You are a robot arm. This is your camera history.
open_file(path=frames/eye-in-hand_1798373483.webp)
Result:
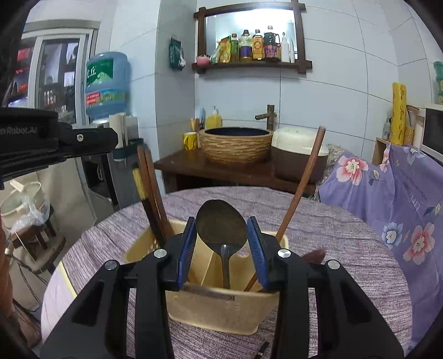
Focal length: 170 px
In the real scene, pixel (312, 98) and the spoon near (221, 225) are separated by one hundred four centimetres, point to point.
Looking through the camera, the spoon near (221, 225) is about eleven centimetres away.
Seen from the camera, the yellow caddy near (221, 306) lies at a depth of twelve centimetres.
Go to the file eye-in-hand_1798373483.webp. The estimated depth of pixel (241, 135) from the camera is one hundred centimetres.
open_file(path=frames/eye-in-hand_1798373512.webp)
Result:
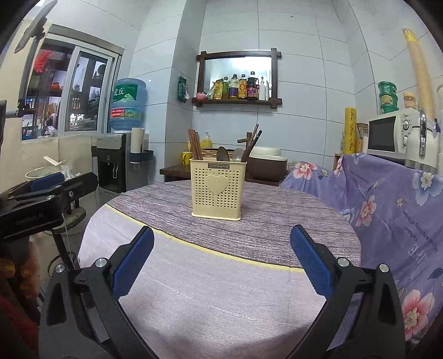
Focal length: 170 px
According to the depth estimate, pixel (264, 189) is seventy-three centimetres from the camera.
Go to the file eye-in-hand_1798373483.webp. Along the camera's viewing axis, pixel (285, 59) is seventy-four centimetres out.
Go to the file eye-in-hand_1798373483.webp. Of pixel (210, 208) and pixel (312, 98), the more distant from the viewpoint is pixel (312, 98).
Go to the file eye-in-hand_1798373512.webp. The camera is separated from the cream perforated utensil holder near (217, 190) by forty-three centimetres.
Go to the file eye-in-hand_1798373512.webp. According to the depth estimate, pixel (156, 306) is sixteen centimetres from the camera.
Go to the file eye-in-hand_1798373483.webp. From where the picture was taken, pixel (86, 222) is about eighty-nine centimetres away.
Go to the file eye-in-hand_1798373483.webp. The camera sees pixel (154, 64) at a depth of seventy centimetres.
